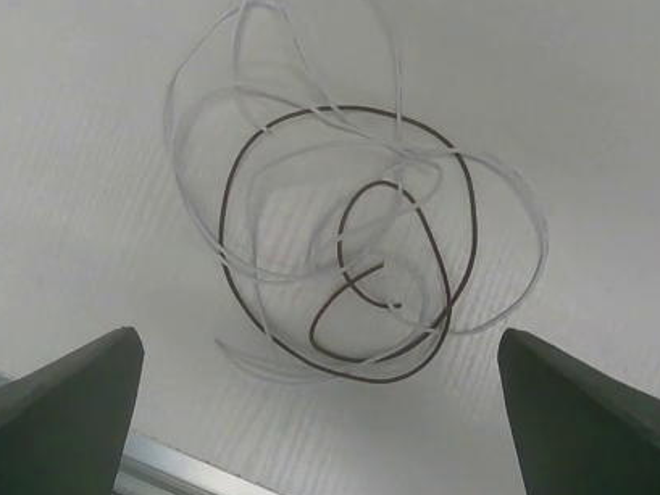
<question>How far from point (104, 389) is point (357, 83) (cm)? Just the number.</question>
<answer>19</answer>
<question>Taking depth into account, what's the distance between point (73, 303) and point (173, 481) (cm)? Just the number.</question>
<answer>9</answer>
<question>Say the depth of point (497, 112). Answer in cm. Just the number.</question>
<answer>28</answer>
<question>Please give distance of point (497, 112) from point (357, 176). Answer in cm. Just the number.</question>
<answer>7</answer>
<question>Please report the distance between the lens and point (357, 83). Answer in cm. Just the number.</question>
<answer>28</answer>
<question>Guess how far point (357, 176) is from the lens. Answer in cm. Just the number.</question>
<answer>28</answer>
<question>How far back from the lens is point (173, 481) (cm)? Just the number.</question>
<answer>28</answer>
